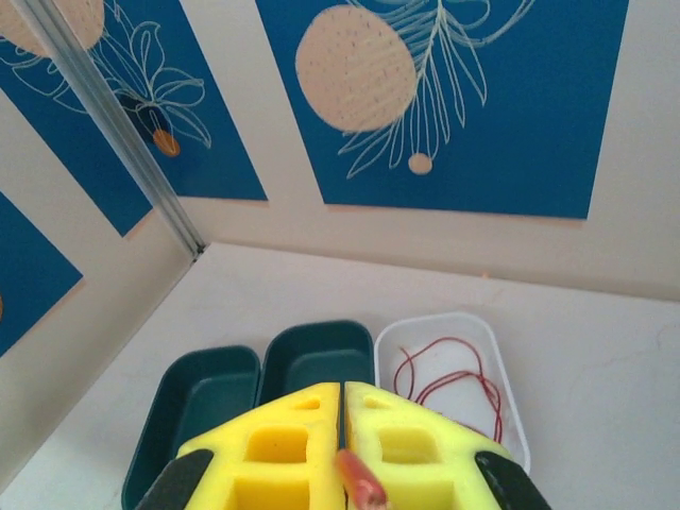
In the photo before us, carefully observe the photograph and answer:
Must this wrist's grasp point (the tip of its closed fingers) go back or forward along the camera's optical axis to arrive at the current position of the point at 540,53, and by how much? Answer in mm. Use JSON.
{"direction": "forward", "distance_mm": 358}

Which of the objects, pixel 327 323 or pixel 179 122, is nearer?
pixel 327 323

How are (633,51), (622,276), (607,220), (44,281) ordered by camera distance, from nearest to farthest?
(633,51), (607,220), (622,276), (44,281)

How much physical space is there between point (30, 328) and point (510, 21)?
33.53 inches

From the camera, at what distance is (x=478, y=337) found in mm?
595

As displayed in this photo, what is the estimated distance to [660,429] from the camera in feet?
1.587

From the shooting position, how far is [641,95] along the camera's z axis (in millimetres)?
442

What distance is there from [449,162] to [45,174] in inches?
26.48

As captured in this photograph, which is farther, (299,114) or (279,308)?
(279,308)

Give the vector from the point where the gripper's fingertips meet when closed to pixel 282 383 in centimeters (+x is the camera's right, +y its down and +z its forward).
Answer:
(-8.7, 16.3, 54.8)

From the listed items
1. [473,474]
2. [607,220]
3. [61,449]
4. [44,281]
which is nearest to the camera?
[473,474]

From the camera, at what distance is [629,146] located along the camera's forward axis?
1.584ft

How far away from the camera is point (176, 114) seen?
29.25 inches

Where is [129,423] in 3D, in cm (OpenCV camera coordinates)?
(-34.2, 27.6, 67.8)

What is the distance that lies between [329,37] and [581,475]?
1.992ft

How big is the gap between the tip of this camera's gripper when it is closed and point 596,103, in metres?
0.513

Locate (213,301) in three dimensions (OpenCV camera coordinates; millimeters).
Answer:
(-251, 93, 839)

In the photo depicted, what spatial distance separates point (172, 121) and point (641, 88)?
2.314 feet

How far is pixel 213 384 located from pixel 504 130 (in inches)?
22.89

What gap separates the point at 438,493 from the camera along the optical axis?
6.0cm

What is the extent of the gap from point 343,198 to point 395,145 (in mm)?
153

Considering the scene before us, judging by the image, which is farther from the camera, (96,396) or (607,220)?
(96,396)

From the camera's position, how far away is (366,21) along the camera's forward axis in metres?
0.502

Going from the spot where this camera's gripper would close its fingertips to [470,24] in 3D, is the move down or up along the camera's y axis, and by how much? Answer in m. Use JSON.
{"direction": "up", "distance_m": 0.289}

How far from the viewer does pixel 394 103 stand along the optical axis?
1.848 feet

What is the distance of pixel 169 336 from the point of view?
31.42 inches

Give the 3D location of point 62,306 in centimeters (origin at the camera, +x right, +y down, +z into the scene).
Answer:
(-50.6, 9.4, 75.9)
